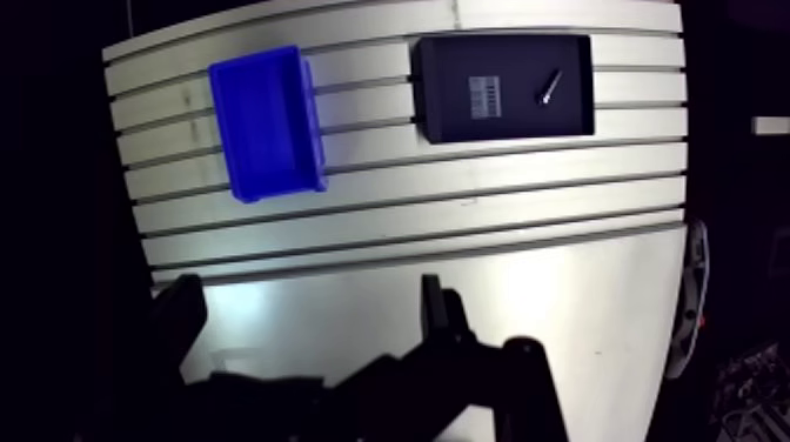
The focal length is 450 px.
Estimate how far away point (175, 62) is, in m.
0.498
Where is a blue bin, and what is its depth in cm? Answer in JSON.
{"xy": [261, 85], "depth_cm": 51.0}
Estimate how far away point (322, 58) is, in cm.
50.5
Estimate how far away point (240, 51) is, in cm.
49.8
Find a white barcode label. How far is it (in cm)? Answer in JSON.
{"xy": [483, 85], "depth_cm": 51.0}
